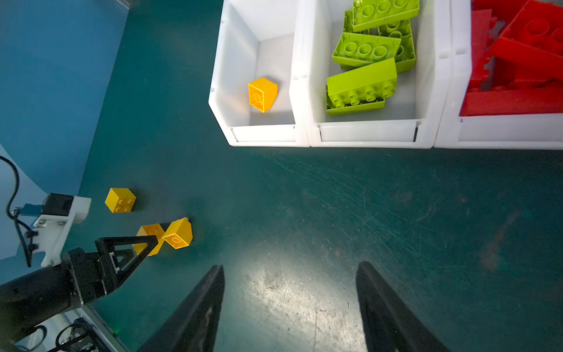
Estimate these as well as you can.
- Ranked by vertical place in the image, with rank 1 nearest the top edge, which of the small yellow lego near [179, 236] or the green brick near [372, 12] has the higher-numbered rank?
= the small yellow lego
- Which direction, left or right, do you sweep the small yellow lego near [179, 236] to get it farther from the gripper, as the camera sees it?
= left
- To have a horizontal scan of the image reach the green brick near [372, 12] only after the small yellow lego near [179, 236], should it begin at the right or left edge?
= left
